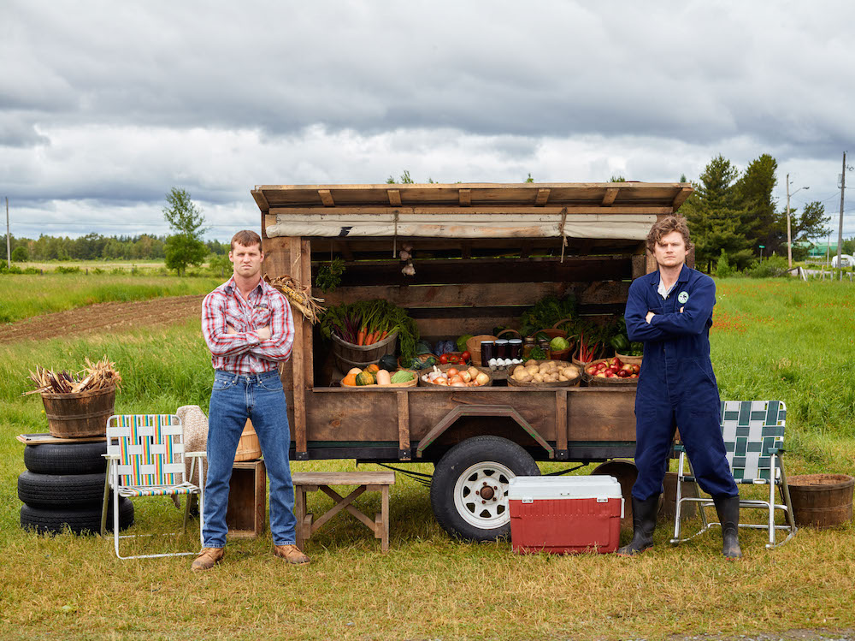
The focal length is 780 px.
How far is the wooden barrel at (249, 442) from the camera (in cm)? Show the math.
Endpoints: (248, 418), (237, 461)
Actual size ≈ 35.8 cm
Size in the image = sqrt((248 - 237)^2 + (461 - 418)^2) = 44 px
Distance from the camera = focal length * actual size / size in the image = 780 * 35.8 / 44 = 634.6 cm
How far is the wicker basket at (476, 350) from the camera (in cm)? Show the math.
Endpoints: (481, 334), (481, 365)
Actual size ≈ 29.9 cm
Size in the image = 365 - 334 = 31 px
Distance from the camera = focal length * actual size / size in the image = 780 * 29.9 / 31 = 752.3 cm
